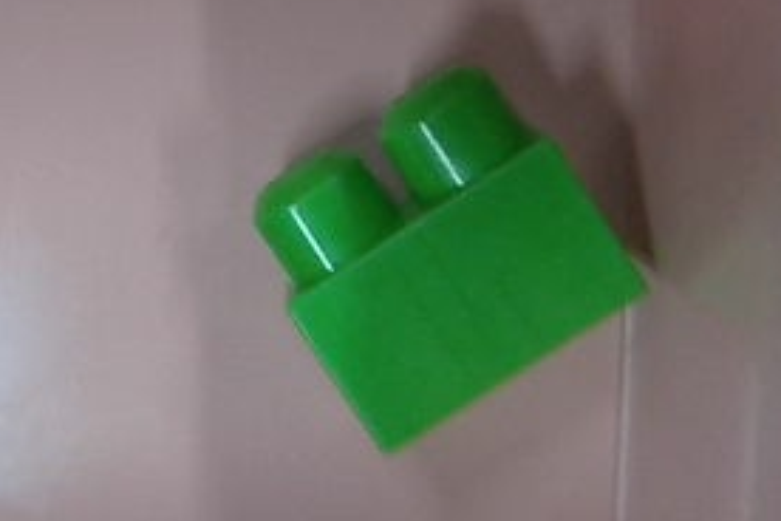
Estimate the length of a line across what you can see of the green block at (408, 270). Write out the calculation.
Actual size: about 6.2 cm
Endpoints: (307, 335), (567, 168)
Apparent size = sqrt((567 - 307)^2 + (335 - 168)^2) = 309 px
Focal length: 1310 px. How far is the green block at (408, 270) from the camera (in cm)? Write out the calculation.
Distance from the camera = focal length * actual size / apparent size = 1310 * 6.2 / 309 = 26.3 cm
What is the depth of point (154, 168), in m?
0.295
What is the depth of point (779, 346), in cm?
20.7
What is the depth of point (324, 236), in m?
0.267
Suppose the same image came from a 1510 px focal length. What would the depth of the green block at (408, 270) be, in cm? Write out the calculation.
Distance from the camera = focal length * actual size / apparent size = 1510 * 6.2 / 309 = 30.3 cm
